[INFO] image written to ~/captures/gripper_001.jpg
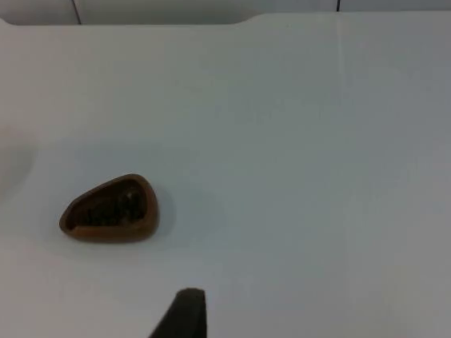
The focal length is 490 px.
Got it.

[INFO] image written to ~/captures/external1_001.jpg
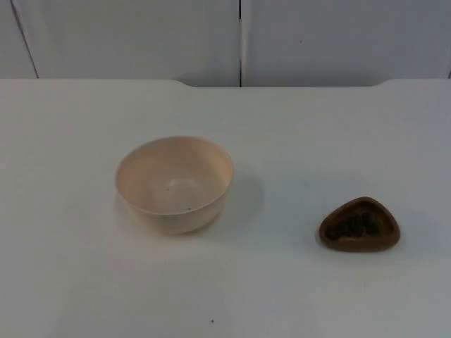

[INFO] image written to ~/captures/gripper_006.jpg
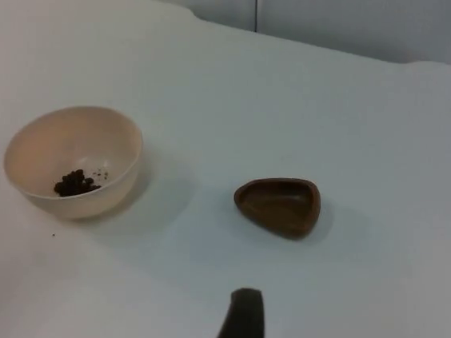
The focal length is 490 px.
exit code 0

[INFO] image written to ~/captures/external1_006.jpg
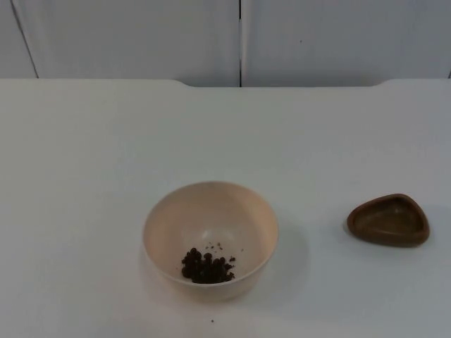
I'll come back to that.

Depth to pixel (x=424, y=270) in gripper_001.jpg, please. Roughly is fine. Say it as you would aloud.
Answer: Forty-three centimetres
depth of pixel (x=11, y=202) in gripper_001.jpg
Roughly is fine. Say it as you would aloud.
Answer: Fifty-two centimetres
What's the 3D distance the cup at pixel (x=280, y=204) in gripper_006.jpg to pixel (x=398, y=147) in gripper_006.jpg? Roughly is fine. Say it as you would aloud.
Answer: Nineteen centimetres
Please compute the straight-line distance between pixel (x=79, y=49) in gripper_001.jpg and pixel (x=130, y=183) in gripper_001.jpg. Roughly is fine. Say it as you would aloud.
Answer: Thirty centimetres
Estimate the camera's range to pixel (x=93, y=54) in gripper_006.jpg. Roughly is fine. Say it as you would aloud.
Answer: Seventy-eight centimetres
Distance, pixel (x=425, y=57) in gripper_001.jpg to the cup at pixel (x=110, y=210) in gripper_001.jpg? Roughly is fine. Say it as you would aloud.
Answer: Forty-five centimetres
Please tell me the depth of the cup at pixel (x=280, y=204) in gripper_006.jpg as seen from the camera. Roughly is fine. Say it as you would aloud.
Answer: Fifty-four centimetres
